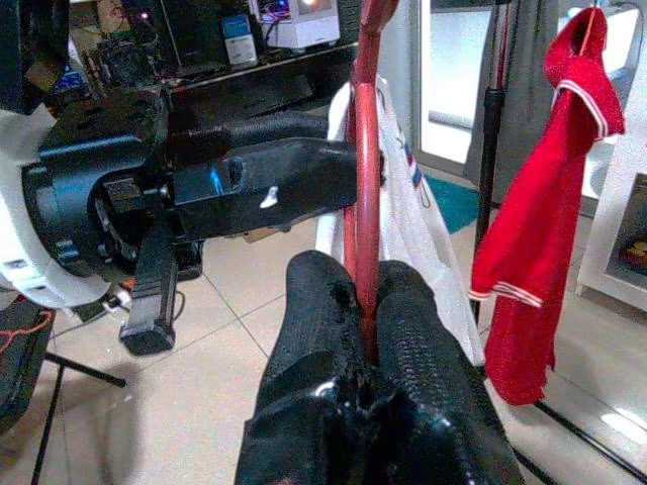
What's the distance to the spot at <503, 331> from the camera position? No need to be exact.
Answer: approx. 761 mm
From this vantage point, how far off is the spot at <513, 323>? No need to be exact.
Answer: approx. 719 mm
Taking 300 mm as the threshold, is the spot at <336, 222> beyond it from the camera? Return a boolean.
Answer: false
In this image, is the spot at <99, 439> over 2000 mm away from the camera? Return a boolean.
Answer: false
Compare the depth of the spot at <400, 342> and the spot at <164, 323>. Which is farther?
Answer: the spot at <164, 323>
